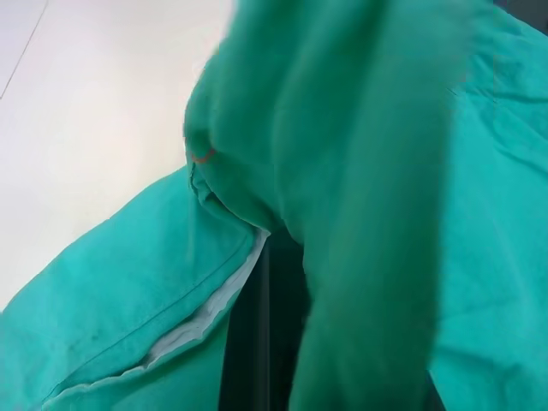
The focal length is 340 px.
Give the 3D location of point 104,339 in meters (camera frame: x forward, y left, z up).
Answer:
(0.109, 0.055, -0.043)

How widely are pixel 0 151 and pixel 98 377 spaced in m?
0.212

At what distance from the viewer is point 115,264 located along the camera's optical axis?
0.121 m

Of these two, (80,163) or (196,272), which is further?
(80,163)

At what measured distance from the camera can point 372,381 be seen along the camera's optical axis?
8.9cm

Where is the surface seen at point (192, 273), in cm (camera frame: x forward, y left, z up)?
(10.6, 2.6, -2.1)

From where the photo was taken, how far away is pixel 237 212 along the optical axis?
9.7 centimetres

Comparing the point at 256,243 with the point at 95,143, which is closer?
the point at 256,243

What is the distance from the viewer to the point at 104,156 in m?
0.219

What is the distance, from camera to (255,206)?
0.094 m

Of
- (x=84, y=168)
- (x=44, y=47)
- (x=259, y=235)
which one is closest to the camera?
(x=259, y=235)

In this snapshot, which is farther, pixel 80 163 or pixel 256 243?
pixel 80 163

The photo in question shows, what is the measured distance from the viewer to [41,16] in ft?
1.089

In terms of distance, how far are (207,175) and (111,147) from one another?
0.158 meters

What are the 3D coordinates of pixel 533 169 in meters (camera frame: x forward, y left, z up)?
(0.146, -0.114, 0.017)

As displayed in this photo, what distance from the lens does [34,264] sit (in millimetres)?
182

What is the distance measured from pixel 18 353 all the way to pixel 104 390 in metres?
0.039

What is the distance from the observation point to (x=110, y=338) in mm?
108

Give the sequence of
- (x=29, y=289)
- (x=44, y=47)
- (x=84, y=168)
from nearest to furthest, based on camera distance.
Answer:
1. (x=29, y=289)
2. (x=84, y=168)
3. (x=44, y=47)

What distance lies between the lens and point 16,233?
196 mm

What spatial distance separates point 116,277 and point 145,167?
106mm

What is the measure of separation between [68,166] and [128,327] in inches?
6.16

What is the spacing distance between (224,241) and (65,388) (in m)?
0.071
